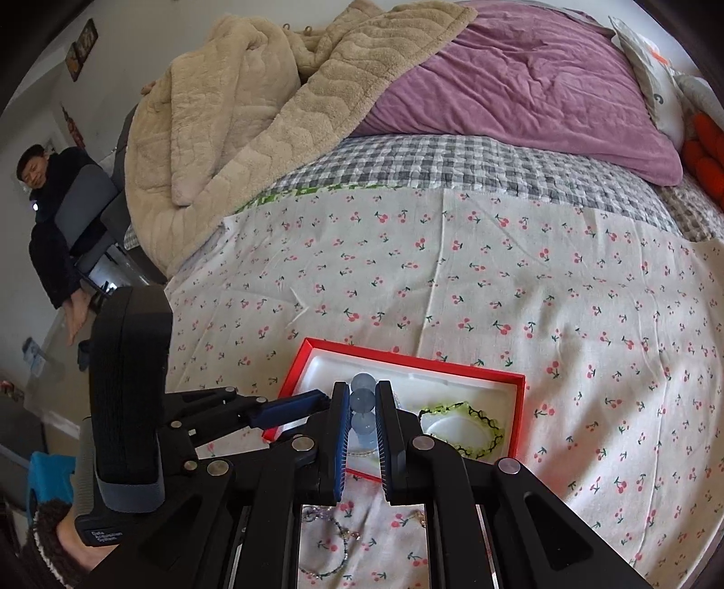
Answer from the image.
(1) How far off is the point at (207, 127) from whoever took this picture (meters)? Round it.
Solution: About 0.48 m from the camera.
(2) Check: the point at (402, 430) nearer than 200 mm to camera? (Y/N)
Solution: Y
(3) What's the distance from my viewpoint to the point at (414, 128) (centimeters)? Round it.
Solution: The depth is 46 cm.
